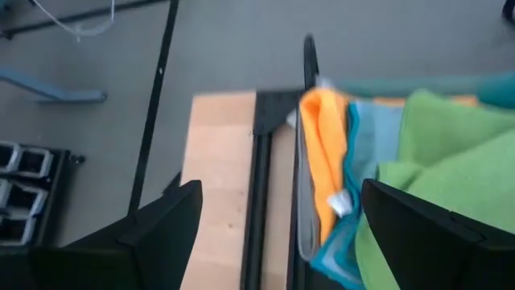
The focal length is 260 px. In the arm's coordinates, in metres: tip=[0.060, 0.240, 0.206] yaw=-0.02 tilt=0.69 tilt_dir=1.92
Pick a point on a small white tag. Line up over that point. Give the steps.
Small white tag: pixel (339, 200)
Going straight down, the gripper lands at: (315, 209)
Offset right in the image ~ 0.022 m
Offset up in the image ~ 0.006 m
Image right, in the arm's axes = (cos(yaw), sin(yaw)) = (cos(-0.02), sin(-0.02)) = (1.000, -0.020)
Image up, in the arm's axes = (-sin(yaw), cos(yaw)) = (0.020, 1.000)
Move = offset right * image right + offset up * image up = 0.022 * (1.000, -0.020) + 0.006 * (0.020, 1.000) = (0.022, 0.006) m
New position = tip + move = (0.060, 0.240) + (0.022, 0.006) = (0.082, 0.246) m
Distance to move = sqrt(0.022**2 + 0.006**2) = 0.023 m
Lined up before moving (within 0.02 m)? 0.023 >= 0.02, so no
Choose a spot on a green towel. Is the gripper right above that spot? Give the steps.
Green towel: pixel (453, 166)
Going straight down, the gripper lands at: (315, 209)
Offset right in the image ~ 0.109 m
Offset up in the image ~ 0.030 m
Image right, in the arm's axes = (cos(yaw), sin(yaw)) = (cos(-0.02), sin(-0.02)) = (1.000, -0.020)
Image up, in the arm's axes = (-sin(yaw), cos(yaw)) = (0.020, 1.000)
Move = offset right * image right + offset up * image up = 0.109 * (1.000, -0.020) + 0.030 * (0.020, 1.000) = (0.110, 0.028) m
New position = tip + move = (0.060, 0.240) + (0.110, 0.028) = (0.170, 0.268) m
Distance to move = sqrt(0.110**2 + 0.028**2) = 0.114 m
Lined up (within 0.02 m)? 0.114 >= 0.02, so no
